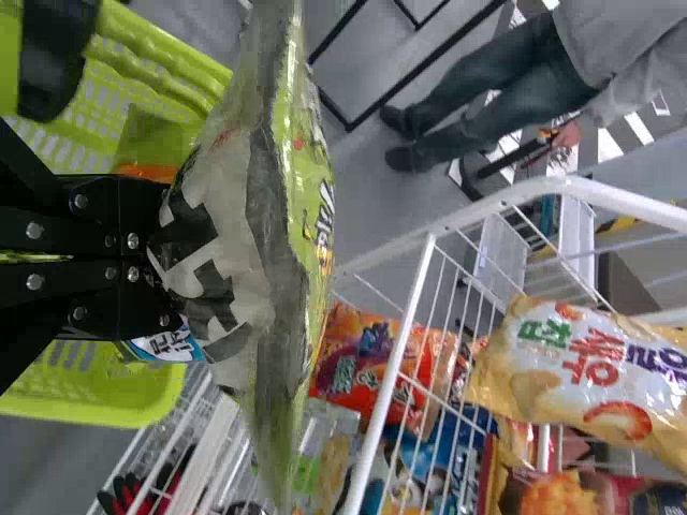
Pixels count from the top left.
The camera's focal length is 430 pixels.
[request] depth check: point (143, 310) vs point (450, 84), which is farther
Reply in plain English.
[reply] Depth comparison of point (143, 310) and point (450, 84): the farther is point (450, 84).
[request] does point (507, 367) sit closer to the lens than point (374, 85) does
Write 1 for yes and 0 for no.
[reply] 1
[request] point (660, 384) further than 70 cm from cam
Write 1 for yes and 0 for no.
[reply] 0
[request] Distance, point (660, 384) to point (376, 37), in centimetres? Reply in plain English.
[reply] In the real scene, point (660, 384) and point (376, 37) are separated by 237.7 cm, point to point.
[request] Estimate the distance that separates point (670, 61) and point (374, 85). (Unit: centimetres) Reply in plain English.
[reply] Measured in 3D, the distance from point (670, 61) to point (374, 85) is 132.0 cm.
[request] Give me the range from the camera to point (376, 37). (Unit: centimetres) Reply in plain English.
[reply] Seen from the camera, point (376, 37) lies at a depth of 234.2 cm.
[request] how far away is point (670, 61) from the camera in this shot
(Unit: centimetres) Reply in plain English.
[reply] Point (670, 61) lies at roughly 118.6 cm from the camera.
[request] Please determine how far apart point (450, 84) and point (143, 310) are. (Unit: centimetres) Reply in plain English.
[reply] As the crow flies, point (450, 84) to point (143, 310) is 188.8 cm.
